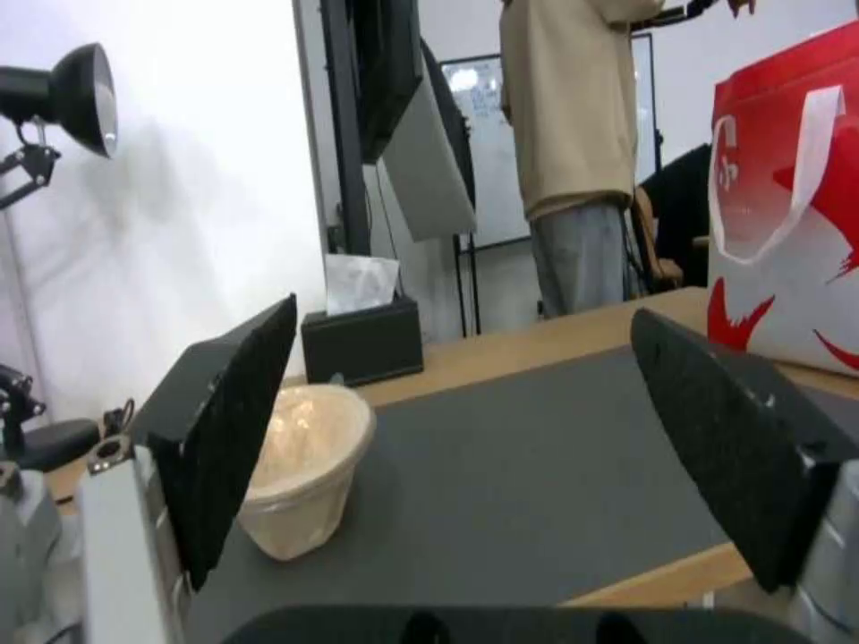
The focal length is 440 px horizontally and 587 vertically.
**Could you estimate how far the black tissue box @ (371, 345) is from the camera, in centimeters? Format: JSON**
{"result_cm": 73.9}

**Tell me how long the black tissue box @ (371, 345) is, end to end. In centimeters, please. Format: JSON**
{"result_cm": 19.6}

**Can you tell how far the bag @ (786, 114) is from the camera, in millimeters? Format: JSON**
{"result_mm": 445}

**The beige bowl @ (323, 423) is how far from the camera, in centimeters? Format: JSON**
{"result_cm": 46.5}

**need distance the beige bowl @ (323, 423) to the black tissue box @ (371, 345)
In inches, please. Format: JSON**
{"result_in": 11.0}

